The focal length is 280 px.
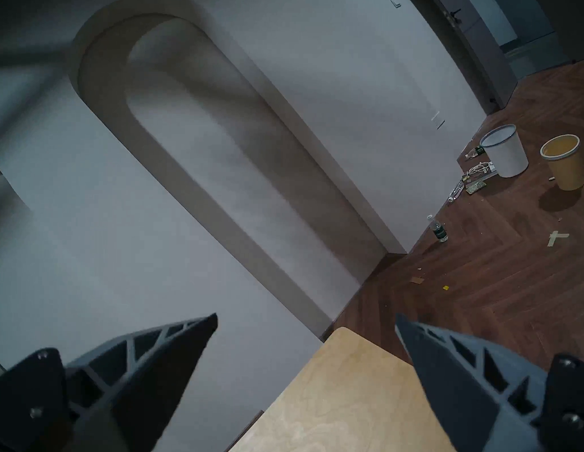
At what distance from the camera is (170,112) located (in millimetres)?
1463

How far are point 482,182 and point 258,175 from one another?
1.48m

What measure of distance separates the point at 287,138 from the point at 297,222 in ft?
1.67

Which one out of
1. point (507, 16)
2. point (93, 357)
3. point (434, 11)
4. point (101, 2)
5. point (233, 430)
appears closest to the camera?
point (93, 357)

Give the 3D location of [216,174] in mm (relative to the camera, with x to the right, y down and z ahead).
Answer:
(-417, -283, 1534)

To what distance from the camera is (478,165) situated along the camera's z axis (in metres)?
1.90

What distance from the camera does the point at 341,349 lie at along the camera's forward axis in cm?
38.5

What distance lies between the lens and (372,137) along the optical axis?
1694 mm

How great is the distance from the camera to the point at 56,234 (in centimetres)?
107.6

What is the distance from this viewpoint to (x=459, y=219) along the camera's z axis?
1.63 m

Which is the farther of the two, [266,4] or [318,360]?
[266,4]

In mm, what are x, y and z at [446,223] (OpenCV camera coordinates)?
(985, -22, 1687)

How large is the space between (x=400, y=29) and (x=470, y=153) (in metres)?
1.19

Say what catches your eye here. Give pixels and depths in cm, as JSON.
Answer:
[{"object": "white cup", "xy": [505, 155], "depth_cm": 148.0}, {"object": "small bottle", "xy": [438, 230], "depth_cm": 156.2}, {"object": "yellow cup", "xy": [564, 161], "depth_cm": 104.9}]

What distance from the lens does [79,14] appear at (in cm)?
112.5

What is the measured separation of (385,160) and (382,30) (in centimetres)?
120.7

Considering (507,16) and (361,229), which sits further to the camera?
(507,16)

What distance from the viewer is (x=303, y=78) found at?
154.4 cm
